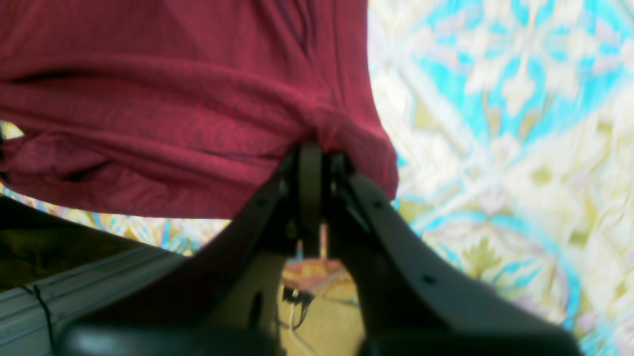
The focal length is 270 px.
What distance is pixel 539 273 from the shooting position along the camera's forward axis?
0.13m

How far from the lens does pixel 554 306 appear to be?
12.9cm

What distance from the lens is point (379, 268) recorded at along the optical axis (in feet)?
0.23

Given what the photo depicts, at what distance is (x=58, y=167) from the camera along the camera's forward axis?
0.651 ft

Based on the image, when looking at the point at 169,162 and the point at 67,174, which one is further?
the point at 67,174

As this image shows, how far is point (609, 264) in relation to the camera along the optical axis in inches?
4.77

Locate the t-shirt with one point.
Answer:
(317, 134)

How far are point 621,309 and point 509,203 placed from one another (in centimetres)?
6.7

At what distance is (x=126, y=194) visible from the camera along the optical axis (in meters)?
0.19

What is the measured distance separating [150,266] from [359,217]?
0.37m

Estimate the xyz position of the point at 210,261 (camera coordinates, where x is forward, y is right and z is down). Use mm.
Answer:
(62, -24, 19)

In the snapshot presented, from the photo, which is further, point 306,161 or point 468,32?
point 468,32

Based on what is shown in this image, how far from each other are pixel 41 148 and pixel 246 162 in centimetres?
16.9

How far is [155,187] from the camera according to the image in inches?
7.21

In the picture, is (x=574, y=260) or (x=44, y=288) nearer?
(x=574, y=260)

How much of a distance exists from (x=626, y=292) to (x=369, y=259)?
0.14m

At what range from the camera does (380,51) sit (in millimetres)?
144

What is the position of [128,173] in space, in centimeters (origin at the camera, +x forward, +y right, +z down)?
(18.9, -13.2, -0.4)
